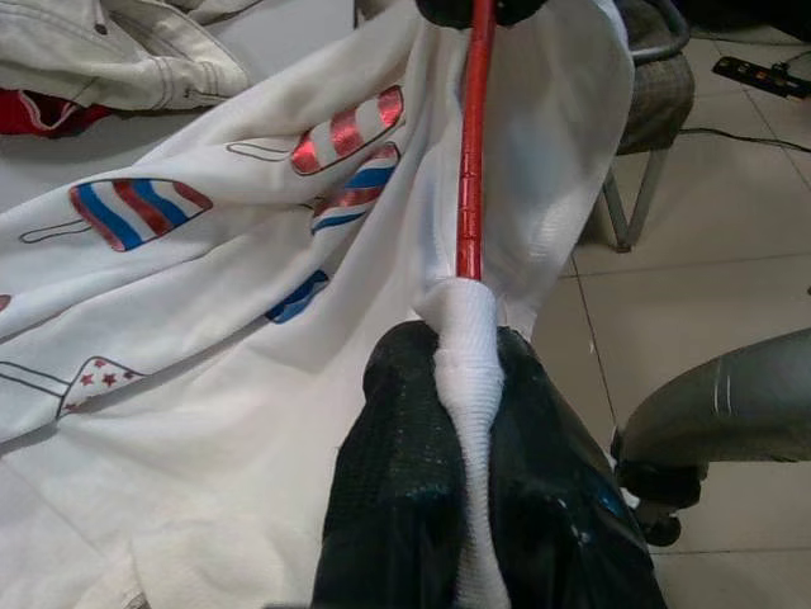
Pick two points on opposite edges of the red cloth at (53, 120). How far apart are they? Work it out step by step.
True size ≈ 3.5 cm
Opposite edges: (52, 137), (55, 98)
Size in the image = √((55 − 52)² + (137 − 98)²) = 39 px
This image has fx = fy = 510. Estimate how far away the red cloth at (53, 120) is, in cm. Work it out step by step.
Distance = focal length × true size / size in the image = 510 × 3.5 / 39 = 45.8 cm
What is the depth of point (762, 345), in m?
0.40
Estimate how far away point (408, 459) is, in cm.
6.0
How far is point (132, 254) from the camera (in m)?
0.21
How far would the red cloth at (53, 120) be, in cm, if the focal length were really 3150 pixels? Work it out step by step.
Distance = focal length × true size / size in the image = 3150 × 3.5 / 39 = 282.7 cm
